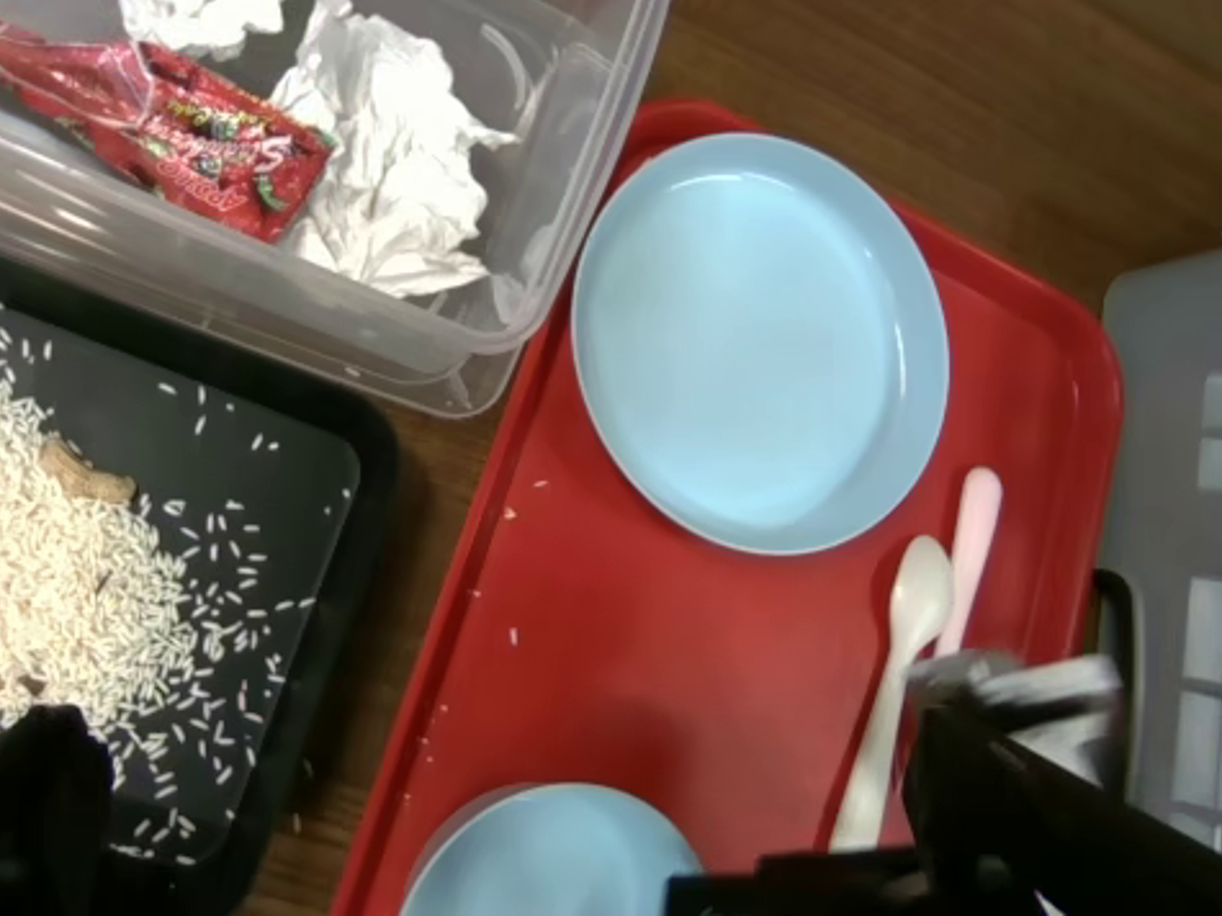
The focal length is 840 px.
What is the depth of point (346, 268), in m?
0.314
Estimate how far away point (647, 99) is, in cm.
38.2
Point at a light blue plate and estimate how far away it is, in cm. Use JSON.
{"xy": [760, 328], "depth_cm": 38.0}
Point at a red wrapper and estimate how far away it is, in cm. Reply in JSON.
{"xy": [178, 129], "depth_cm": 30.1}
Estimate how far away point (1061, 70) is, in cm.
45.9
